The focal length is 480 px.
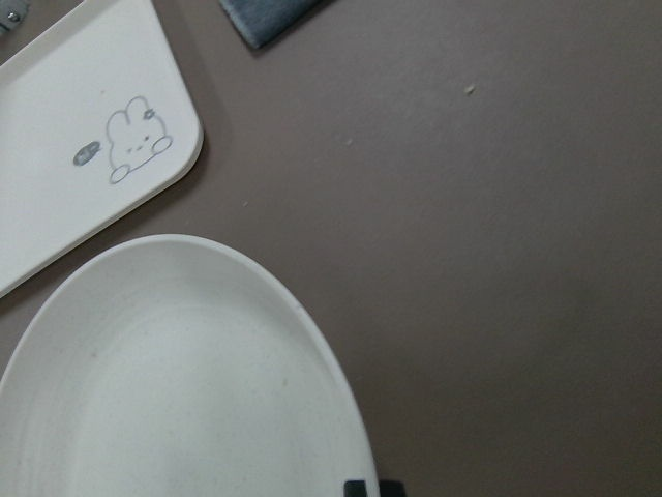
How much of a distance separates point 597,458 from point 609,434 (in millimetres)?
12

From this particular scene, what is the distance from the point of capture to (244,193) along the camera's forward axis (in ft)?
1.038

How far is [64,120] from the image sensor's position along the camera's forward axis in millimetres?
402

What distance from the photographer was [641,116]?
0.786 ft

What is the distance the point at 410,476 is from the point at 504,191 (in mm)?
154

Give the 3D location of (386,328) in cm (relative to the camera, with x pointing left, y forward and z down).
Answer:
(-2.9, 25.8, 4.4)

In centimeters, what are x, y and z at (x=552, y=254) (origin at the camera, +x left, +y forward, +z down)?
(-10.9, 23.7, 0.4)

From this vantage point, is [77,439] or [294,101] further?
[294,101]

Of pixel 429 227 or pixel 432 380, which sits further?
pixel 429 227

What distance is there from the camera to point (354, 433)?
0.165m

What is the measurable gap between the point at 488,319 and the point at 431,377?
0.135 ft

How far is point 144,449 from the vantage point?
0.213m

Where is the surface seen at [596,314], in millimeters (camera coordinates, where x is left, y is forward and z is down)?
(-123, 223, 31)

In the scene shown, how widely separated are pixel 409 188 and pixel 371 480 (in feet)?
0.548

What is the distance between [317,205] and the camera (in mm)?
294

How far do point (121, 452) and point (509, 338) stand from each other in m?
0.190

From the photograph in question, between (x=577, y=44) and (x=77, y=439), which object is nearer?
(x=77, y=439)

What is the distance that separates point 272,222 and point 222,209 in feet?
0.131

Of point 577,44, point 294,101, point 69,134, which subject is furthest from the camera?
point 69,134

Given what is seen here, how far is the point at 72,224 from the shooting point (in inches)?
14.30

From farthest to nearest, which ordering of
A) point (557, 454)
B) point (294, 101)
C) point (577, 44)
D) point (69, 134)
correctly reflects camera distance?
point (69, 134) > point (294, 101) > point (577, 44) > point (557, 454)

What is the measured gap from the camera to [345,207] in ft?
0.941

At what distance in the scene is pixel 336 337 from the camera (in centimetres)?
26.7
